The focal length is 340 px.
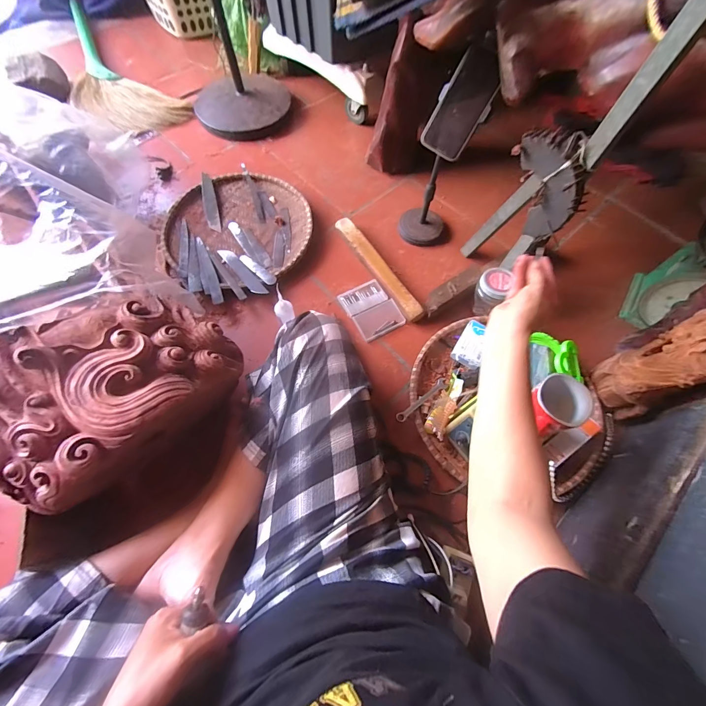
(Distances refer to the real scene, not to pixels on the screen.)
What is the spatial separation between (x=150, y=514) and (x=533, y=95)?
4.532 ft

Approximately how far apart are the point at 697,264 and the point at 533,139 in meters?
0.405

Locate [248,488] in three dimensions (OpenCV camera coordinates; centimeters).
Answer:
(-14.6, 18.9, 47.6)

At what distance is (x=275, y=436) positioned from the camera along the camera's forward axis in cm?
49.0

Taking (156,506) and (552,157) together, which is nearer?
(552,157)

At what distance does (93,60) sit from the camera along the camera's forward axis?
3.272 feet

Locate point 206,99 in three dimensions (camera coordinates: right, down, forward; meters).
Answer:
(-0.408, -0.704, 0.947)

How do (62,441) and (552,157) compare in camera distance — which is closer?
(62,441)

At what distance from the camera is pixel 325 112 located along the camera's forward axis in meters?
1.002

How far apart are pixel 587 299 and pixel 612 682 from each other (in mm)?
796

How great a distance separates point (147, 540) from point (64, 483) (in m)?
0.149

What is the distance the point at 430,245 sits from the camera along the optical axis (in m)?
0.802

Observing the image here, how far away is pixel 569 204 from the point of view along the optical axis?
0.476 m

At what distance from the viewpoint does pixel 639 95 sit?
0.374 meters

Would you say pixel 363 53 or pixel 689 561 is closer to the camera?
pixel 689 561

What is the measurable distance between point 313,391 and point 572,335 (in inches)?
22.90

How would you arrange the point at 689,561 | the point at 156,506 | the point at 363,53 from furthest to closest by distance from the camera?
the point at 363,53, the point at 156,506, the point at 689,561

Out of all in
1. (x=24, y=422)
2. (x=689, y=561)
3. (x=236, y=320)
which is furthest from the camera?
(x=236, y=320)

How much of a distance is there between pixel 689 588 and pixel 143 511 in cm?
74.1

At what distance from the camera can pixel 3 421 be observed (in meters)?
0.401

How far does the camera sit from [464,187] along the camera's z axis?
3.348 feet

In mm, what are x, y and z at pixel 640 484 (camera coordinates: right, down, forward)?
(401, 183, 476)

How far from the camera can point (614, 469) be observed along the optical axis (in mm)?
554
